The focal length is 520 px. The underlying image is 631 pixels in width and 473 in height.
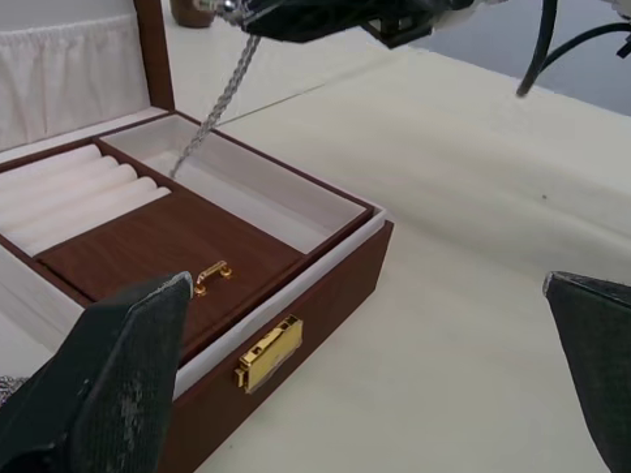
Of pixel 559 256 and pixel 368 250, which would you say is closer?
pixel 368 250

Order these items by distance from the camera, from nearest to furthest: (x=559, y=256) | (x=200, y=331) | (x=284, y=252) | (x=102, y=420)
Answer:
(x=102, y=420)
(x=200, y=331)
(x=284, y=252)
(x=559, y=256)

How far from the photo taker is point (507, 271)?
34.4cm

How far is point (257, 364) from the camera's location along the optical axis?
0.196 m

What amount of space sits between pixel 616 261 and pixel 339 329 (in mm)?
228

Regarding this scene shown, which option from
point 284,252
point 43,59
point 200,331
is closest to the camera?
point 200,331

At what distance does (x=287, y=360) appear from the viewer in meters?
0.239

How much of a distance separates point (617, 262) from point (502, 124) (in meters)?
0.246

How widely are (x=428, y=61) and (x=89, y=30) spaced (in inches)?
21.23

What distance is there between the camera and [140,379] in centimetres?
7.4

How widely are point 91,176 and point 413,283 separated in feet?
0.643

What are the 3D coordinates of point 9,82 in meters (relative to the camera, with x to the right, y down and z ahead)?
(-0.163, -0.082, 0.276)

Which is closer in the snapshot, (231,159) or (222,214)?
(222,214)

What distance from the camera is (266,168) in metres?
0.309

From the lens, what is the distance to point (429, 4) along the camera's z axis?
21.6cm

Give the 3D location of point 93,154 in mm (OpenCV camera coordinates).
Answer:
(-123, -45, 286)

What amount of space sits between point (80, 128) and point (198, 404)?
0.212m

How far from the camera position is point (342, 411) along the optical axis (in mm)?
240

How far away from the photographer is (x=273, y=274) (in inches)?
8.65

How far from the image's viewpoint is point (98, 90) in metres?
0.321

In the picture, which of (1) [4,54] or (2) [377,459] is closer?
(2) [377,459]

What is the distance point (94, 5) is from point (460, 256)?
0.918 ft

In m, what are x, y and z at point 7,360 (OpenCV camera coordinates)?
(-0.116, 0.047, 0.194)
